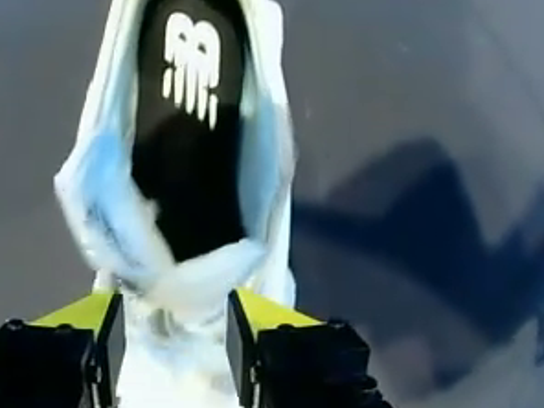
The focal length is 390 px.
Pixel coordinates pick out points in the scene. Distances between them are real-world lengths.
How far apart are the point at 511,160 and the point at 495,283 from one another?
88 millimetres

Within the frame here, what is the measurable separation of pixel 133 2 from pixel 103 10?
3.97 inches

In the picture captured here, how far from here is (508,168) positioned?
0.251 metres

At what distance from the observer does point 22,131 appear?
0.734 feet

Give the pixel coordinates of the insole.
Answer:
(188, 116)

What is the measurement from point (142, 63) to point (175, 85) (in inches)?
0.75

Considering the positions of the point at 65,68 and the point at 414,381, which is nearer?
the point at 65,68

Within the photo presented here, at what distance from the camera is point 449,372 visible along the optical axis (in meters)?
0.255

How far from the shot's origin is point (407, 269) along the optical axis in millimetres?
248

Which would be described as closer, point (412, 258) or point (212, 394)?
point (212, 394)

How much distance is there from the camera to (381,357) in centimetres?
25.0

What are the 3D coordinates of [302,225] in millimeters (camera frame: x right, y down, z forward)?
(19, 13, 241)

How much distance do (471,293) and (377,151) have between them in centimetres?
12.7

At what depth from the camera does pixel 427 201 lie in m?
0.246

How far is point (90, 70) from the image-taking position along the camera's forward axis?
22.5cm

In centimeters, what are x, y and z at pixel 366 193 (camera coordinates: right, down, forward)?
(6.0, -0.5, 24.3)

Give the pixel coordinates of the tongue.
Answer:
(181, 283)

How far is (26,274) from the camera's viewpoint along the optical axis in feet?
0.752

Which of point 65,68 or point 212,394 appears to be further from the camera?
point 65,68
